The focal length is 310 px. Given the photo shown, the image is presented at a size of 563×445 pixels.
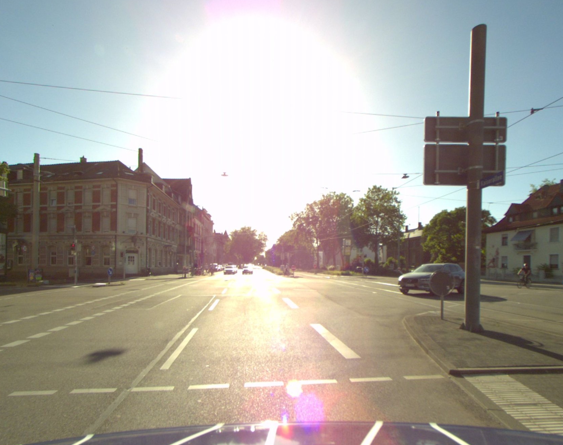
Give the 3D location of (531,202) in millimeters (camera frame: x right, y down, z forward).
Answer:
(36182, -2652, 46528)

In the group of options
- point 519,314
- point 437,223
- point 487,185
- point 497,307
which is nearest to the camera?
point 487,185

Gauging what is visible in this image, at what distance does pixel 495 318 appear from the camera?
8912mm

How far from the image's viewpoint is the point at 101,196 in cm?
3578

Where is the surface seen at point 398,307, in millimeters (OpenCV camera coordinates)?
(4177, 3096, 10865)

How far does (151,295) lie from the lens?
51.5ft

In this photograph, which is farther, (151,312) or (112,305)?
(112,305)

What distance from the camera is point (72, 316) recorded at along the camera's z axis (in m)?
9.65

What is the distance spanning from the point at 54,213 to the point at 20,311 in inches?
1263

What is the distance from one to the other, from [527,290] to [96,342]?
22.3 m

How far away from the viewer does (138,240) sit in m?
35.8

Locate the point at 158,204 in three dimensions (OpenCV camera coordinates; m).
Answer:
(-16.72, -2.17, 42.01)

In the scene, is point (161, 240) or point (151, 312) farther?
point (161, 240)

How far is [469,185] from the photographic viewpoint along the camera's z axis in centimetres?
667

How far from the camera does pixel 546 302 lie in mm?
13088

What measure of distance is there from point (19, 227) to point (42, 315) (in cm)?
3741

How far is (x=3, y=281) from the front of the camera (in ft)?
79.4

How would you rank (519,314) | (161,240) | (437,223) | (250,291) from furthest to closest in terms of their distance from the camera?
(437,223) > (161,240) > (250,291) > (519,314)

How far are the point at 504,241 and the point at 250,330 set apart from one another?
52.2m

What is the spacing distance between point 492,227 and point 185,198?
51.3 m

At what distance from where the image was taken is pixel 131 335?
702cm

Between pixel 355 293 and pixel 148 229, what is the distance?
29.5m

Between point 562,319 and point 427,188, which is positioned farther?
point 562,319
